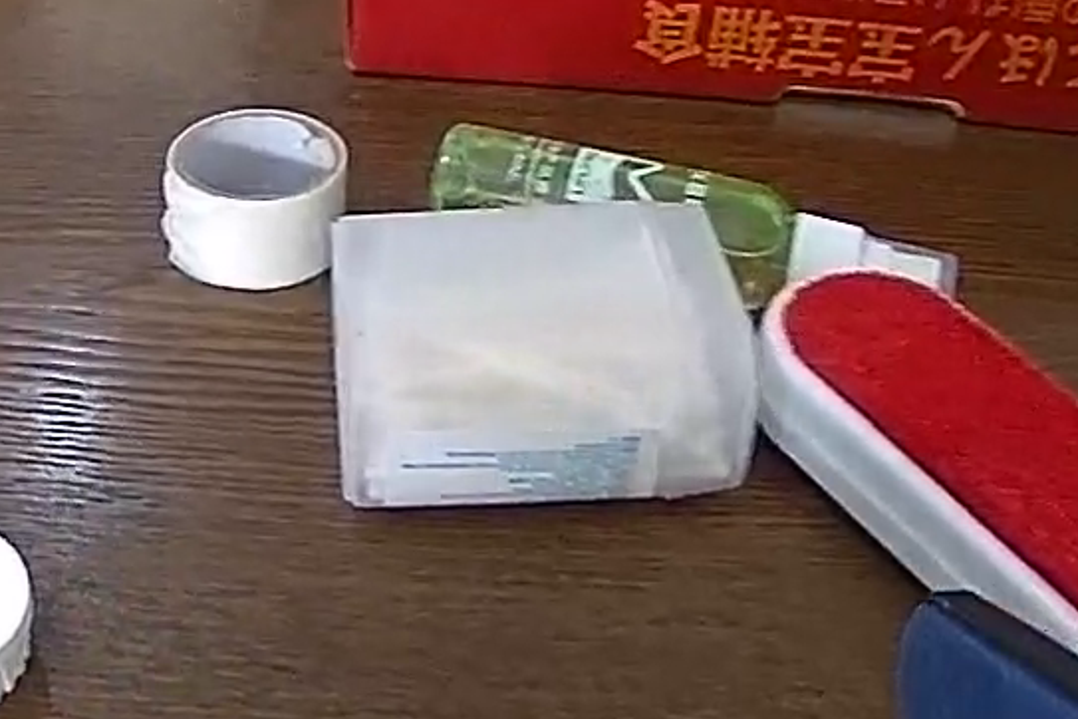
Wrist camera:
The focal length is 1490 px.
With the gripper camera view in mind, would the tape roll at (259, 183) be narrower than 0.075 meters? Answer: Yep
Holding the camera still, in which sideways direction must the tape roll be moved to be centred in the image? Answer: Right
